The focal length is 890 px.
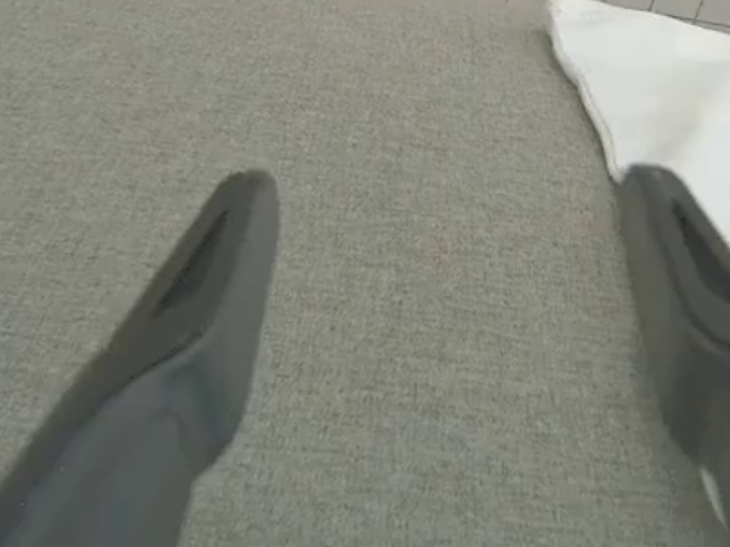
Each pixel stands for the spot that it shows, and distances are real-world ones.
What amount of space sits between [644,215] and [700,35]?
0.947 feet

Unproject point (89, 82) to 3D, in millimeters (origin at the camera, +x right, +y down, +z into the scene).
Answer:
(-89, -63, 285)

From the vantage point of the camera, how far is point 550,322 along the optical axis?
0.745 feet

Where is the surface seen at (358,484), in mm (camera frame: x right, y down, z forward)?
(-1, 43, 193)

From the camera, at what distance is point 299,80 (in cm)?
29.9

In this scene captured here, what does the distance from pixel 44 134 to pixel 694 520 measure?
0.203 metres

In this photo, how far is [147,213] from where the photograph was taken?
243mm

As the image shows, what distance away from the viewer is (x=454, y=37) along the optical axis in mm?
336

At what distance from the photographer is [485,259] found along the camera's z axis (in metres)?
0.241

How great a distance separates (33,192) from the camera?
24.6 cm

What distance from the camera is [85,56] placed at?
0.296m

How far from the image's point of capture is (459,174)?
0.877 feet

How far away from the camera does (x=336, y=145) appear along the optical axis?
0.271 m

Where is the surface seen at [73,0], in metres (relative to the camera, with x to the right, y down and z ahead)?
(-0.110, -0.103, 0.327)

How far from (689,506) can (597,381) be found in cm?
3.5

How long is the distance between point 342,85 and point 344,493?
15.2 centimetres

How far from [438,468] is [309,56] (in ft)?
0.557
